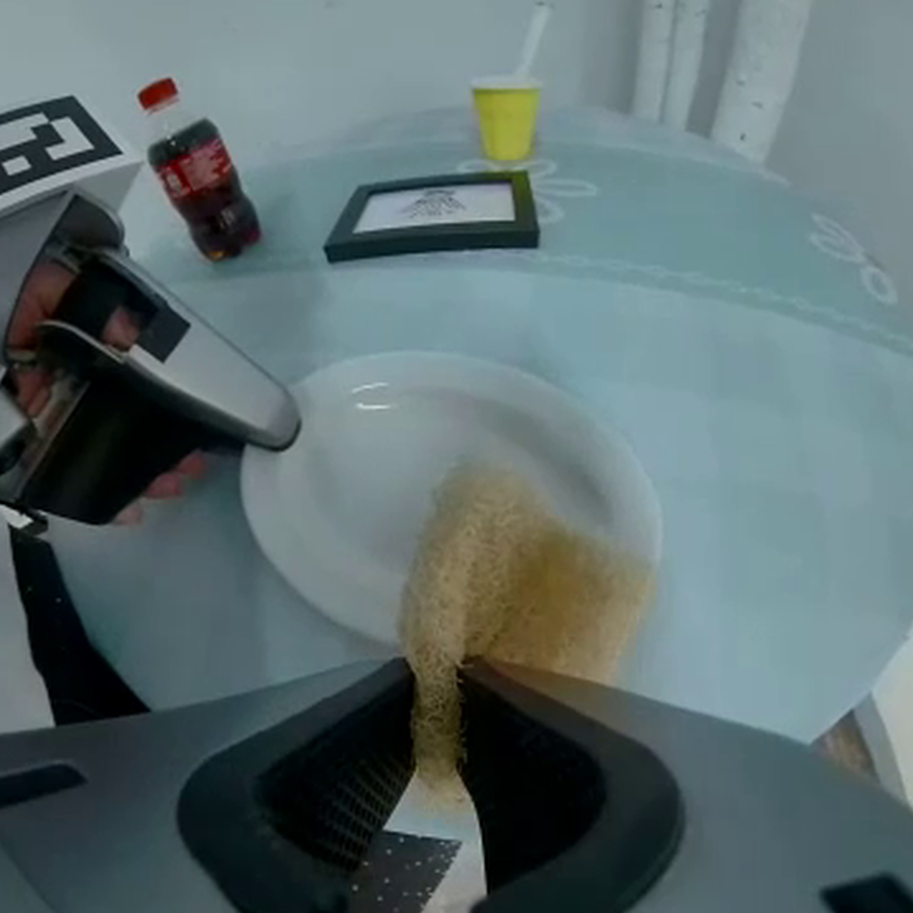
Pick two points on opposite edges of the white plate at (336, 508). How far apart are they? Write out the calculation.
True span: about 15.0 cm
Opposite edges: (256, 537), (607, 428)
Span in pixels = sqrt((607 - 256)^2 + (537 - 428)^2) = 368 px
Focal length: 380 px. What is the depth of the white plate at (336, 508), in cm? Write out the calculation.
Distance from the camera = focal length * true span / span in pixels = 380 * 15.0 / 368 = 15.5 cm
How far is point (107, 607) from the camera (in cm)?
15.3
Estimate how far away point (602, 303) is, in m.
0.205
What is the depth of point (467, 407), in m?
0.171
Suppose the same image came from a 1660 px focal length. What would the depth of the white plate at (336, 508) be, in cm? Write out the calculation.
Distance from the camera = focal length * true span / span in pixels = 1660 * 15.0 / 368 = 67.7 cm
